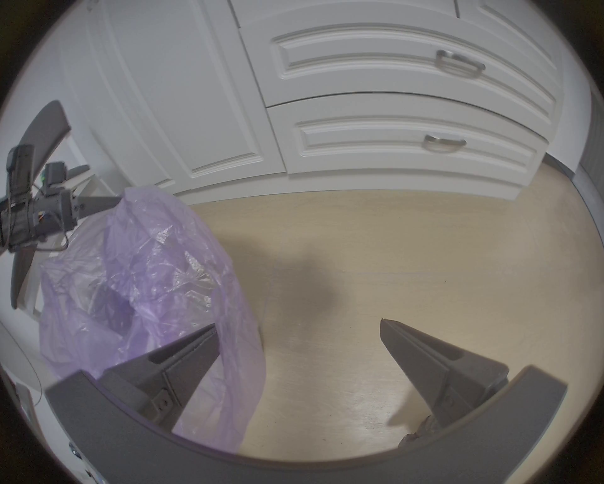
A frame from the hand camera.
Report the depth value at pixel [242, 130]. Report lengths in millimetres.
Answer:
340 millimetres
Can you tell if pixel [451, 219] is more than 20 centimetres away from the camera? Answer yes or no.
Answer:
yes
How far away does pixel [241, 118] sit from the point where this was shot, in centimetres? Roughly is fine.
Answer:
31 centimetres
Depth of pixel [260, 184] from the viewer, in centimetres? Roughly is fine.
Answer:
50 centimetres
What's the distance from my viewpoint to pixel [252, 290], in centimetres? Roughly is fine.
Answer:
36 centimetres
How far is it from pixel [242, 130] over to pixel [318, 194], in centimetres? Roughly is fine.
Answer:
27 centimetres
